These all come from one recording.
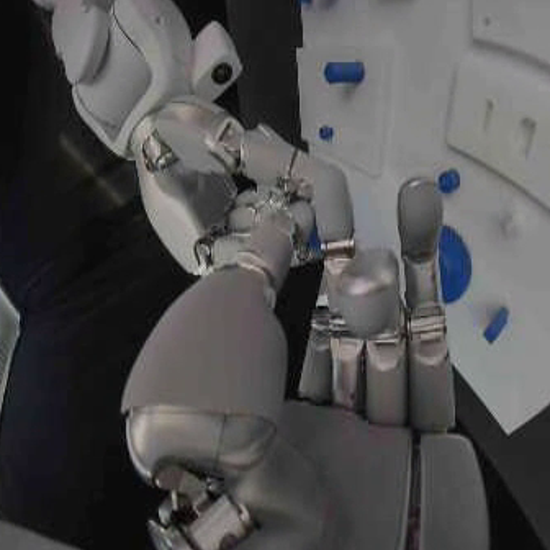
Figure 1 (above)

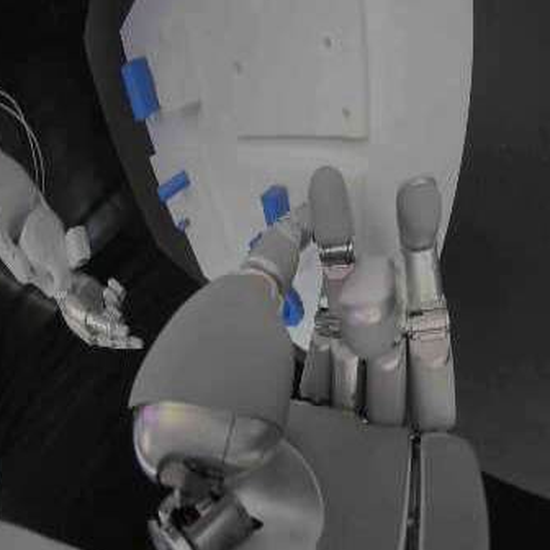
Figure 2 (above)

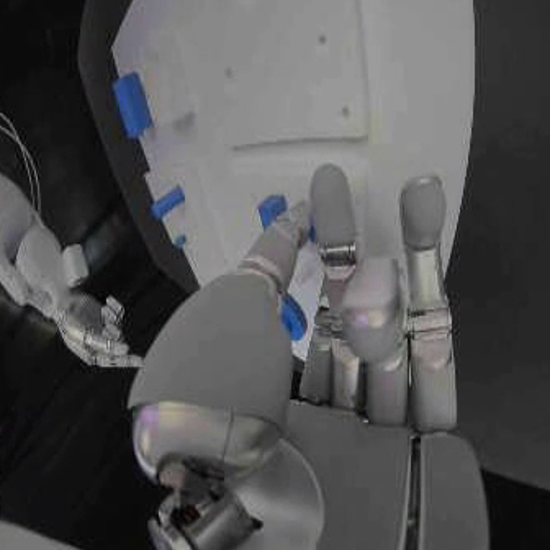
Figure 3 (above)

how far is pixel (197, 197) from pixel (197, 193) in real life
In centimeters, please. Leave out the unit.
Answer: 0.5
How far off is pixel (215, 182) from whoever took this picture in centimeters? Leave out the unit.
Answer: 20.7
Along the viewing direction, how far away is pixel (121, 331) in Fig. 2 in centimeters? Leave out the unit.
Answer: 31.6
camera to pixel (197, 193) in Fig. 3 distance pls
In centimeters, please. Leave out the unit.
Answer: 23.2
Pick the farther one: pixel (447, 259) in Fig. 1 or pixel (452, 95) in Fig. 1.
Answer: pixel (447, 259) in Fig. 1
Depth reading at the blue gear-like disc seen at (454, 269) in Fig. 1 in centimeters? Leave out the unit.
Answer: 13.8
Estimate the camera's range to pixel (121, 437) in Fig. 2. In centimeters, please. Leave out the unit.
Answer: 65.4
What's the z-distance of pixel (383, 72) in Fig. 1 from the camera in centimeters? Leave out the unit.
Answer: 14.0
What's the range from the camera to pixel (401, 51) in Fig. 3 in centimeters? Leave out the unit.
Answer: 7.3
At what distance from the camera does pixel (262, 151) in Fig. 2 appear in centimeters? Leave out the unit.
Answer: 16.6
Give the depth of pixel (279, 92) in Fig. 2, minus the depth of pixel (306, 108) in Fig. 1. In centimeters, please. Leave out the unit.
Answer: -10.9
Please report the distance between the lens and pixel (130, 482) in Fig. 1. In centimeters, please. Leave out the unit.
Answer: 45.0
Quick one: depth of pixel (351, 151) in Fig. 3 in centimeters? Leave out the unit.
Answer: 11.6
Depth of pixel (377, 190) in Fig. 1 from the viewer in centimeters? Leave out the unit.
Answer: 19.8
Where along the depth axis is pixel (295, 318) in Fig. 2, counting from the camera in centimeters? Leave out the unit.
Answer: 24.7
